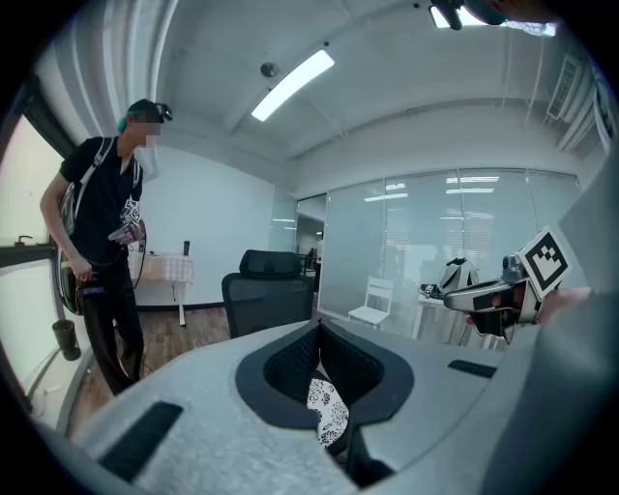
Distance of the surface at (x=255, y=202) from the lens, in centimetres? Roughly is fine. About 255 centimetres
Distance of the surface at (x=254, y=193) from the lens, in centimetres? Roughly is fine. About 253 centimetres
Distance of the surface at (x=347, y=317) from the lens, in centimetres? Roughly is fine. About 219 centimetres
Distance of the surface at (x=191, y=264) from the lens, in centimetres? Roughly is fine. About 145 centimetres
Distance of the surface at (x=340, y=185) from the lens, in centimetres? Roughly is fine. About 252 centimetres
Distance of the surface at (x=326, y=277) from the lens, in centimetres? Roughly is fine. About 258 centimetres
